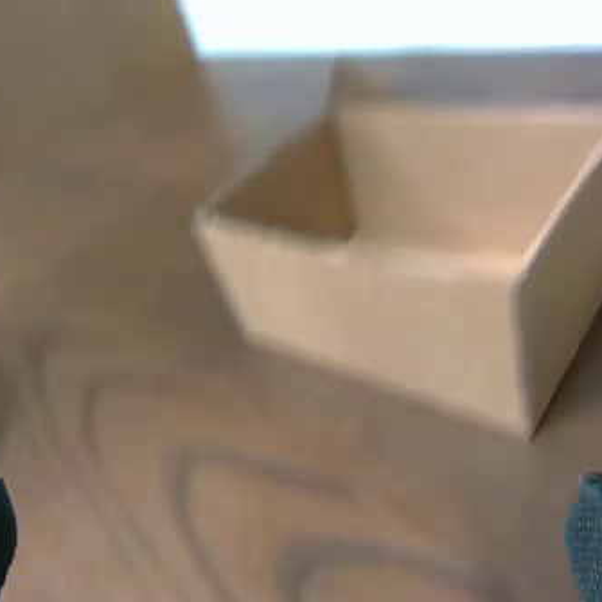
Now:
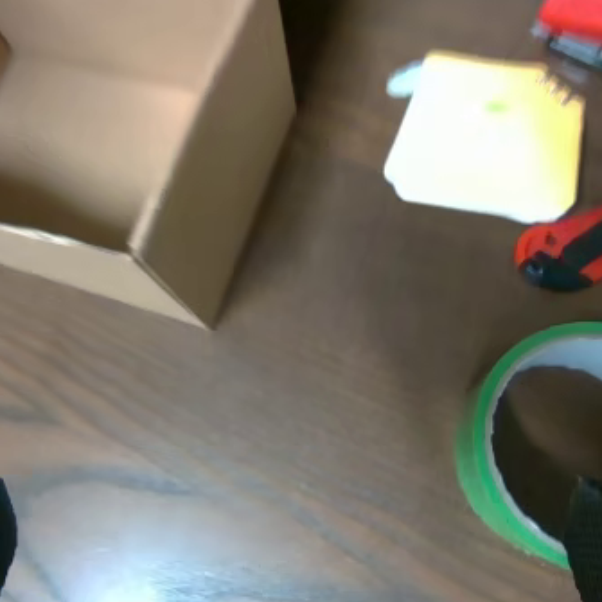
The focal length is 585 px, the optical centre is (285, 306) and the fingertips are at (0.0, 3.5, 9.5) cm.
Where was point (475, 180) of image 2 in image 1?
out of view
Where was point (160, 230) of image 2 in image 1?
[537, 270]
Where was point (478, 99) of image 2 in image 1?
out of view
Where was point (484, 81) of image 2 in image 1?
out of view
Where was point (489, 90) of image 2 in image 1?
out of view
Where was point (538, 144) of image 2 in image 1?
out of view
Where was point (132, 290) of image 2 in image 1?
[468, 369]
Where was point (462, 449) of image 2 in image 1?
out of view
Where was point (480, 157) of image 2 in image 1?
out of view
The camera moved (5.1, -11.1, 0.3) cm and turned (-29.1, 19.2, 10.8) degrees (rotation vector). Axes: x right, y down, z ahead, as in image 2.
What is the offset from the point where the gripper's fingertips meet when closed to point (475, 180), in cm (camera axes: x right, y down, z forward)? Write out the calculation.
Same point in image 1: out of view, so can't triangulate
Estimated depth: about 27.9 cm
Right of the camera = (x - centre x) * depth / focal length = (475 - 285) * 27.9 / 585 = 9.1 cm
Down from the camera = (y - centre y) * depth / focal length = (180 - 306) * 27.9 / 585 = -6.0 cm
Offset = (right, down, depth) - fingertips = (9.1, -6.0, 27.9) - (0.0, 3.5, 9.5) = (9.1, -9.5, 18.4) cm
Would closing now pinch that exact spot? no
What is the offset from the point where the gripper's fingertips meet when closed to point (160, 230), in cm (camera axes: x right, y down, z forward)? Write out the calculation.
Same point in image 1: (537, 270)
Lens distortion: small
Corrected for the turn = (537, 270) rotated by (29.1, -19.2, -10.8) degrees = (308, -87)
Parallax in y = -87 - 230 = -317 px
Pixels from centre = -87 - 306 = -393 px
Depth = (focal length * move down - pixels from centre * move ahead) / parallax = (585 * (-11.1) - (-393) * 0.3) / (-317) = (-6493.5 - (-117.9)) / (-317) = -6375.6 / (-317) = 20.1 cm
Right of the camera = (x - centre x) * depth / focal length = (160 - 285) * 20.1 / 585 = -4.3 cm
Down from the camera = (y - centre y) * depth / focal length = (230 - 306) * 20.1 / 585 = -2.6 cm
Offset = (right, down, depth) - fingertips = (-4.3, -2.6, 20.1) - (0.0, 3.5, 9.5) = (-4.3, -6.1, 10.6) cm
Would closing now pinch that exact spot? no
